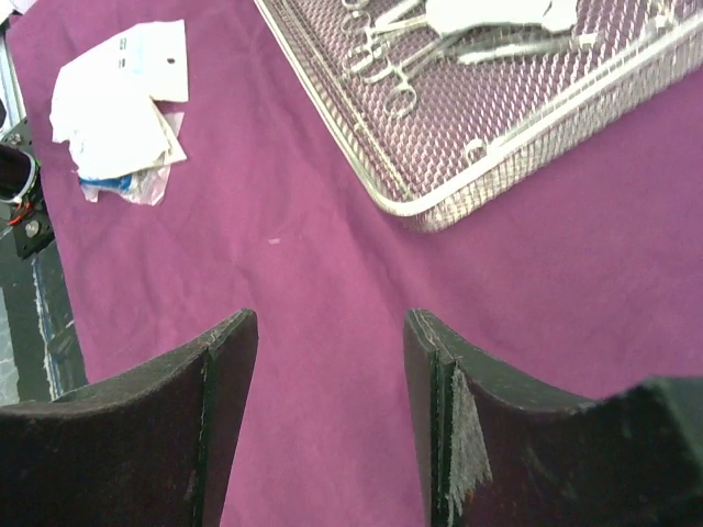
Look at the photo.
Question: How far past the fingertips, in the pointing direction, is the cloth @ x=572, y=277?
Answer: 84 millimeters.

Question: Does the cloth @ x=572, y=277 lie left or right of the jaws?
Answer: Right.

